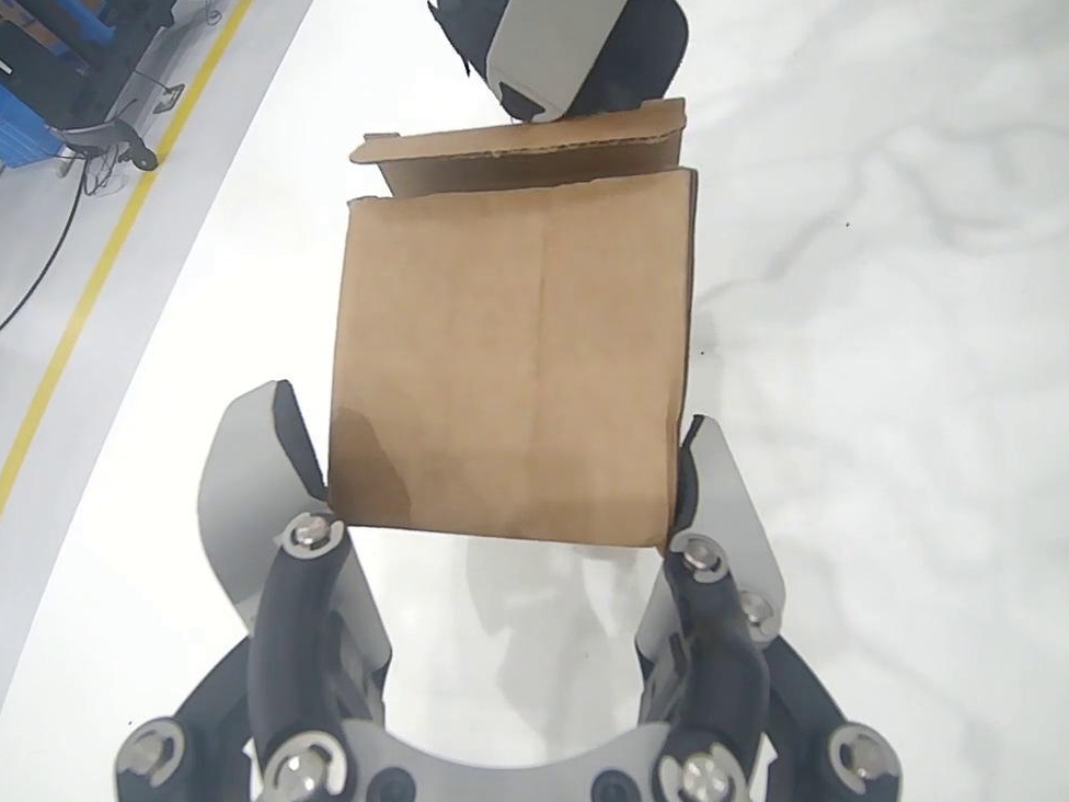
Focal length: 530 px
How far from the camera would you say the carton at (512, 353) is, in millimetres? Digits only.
117
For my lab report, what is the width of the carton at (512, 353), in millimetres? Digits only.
80
